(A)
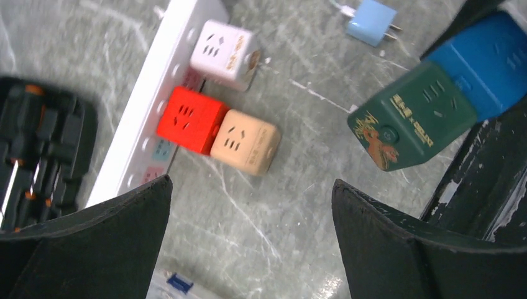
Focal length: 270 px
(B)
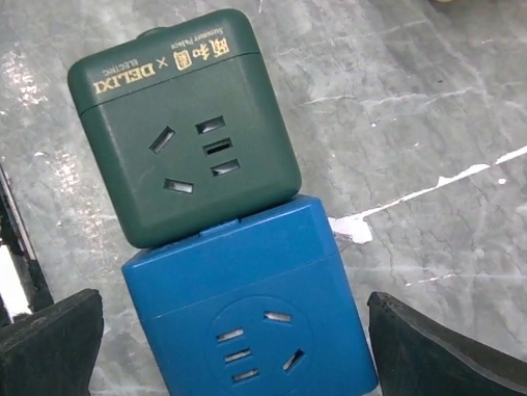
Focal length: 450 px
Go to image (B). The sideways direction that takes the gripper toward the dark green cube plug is left.
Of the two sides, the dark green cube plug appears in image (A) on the right.
